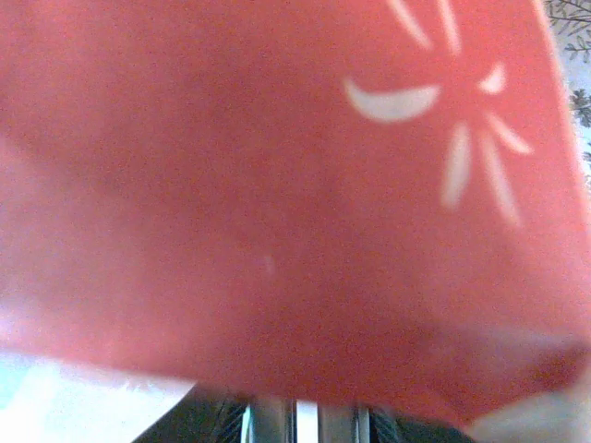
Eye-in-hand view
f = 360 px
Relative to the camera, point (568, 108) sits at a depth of 15 centimetres.
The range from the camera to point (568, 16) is 15 centimetres.
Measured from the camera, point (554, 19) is 15 centimetres away.
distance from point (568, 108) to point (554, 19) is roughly 4 centimetres
